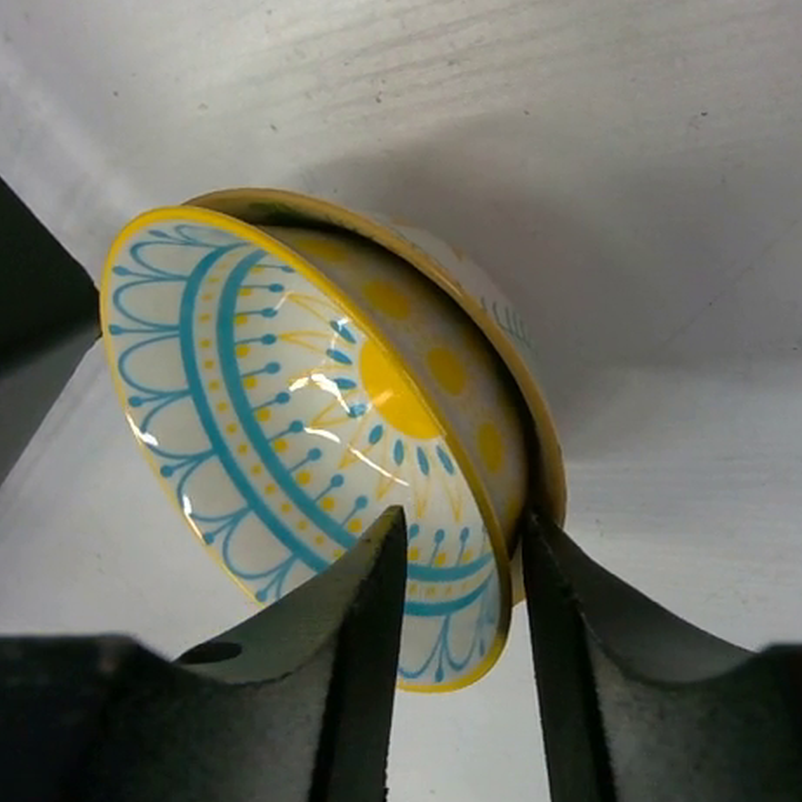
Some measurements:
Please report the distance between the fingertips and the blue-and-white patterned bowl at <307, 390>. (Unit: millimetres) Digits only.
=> 67
